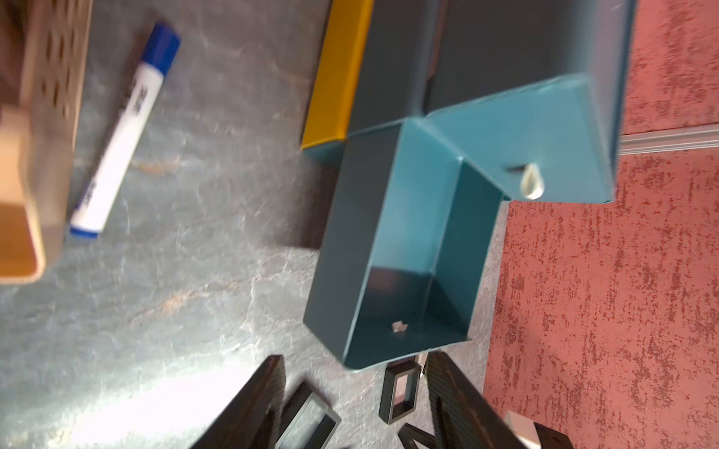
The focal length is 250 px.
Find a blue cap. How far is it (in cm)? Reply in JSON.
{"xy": [163, 44], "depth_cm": 17.6}
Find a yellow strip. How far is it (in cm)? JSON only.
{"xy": [338, 85], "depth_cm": 22.4}
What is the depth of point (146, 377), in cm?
19.5
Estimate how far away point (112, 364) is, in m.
0.18
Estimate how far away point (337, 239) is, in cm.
19.1
